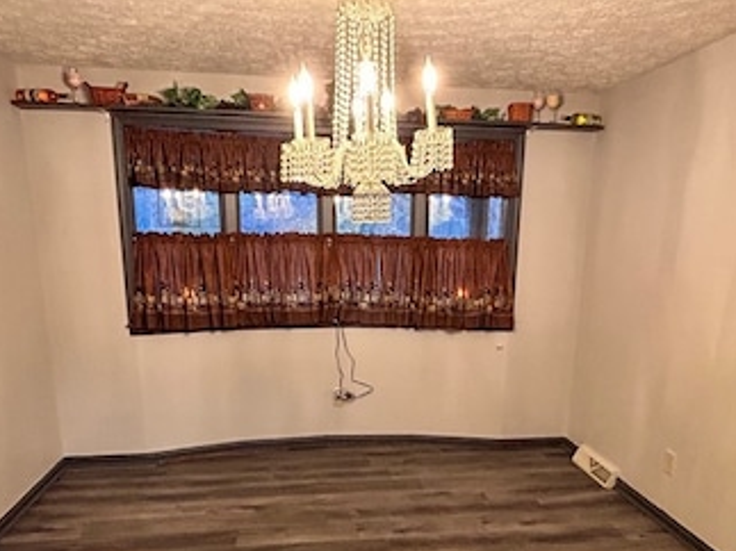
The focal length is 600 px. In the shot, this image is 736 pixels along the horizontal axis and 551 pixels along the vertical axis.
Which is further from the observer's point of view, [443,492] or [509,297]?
[509,297]

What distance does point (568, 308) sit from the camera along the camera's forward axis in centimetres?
405

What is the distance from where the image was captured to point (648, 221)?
3.33 metres

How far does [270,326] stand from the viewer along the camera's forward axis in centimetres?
390

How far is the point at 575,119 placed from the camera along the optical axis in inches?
151

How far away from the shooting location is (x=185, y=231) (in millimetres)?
3791

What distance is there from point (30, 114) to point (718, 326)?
12.3 feet

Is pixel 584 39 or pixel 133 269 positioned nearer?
pixel 584 39

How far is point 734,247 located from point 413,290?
1.88 m

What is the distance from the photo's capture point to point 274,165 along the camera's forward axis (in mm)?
3777

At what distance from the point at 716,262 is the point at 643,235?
0.64m

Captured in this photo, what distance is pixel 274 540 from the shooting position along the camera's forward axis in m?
2.71

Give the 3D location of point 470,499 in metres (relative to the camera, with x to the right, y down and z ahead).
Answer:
(0.58, 1.28, 3.17)

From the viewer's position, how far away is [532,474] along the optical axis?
139 inches

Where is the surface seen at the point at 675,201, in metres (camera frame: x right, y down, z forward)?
(1.57, -0.34, 3.10)

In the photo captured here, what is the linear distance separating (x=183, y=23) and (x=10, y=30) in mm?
818

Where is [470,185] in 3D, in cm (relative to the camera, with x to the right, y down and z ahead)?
(65, -52, 388)

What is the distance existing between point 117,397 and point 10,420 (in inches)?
28.4

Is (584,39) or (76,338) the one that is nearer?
(584,39)

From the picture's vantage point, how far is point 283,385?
396 cm

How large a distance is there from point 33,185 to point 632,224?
11.2ft
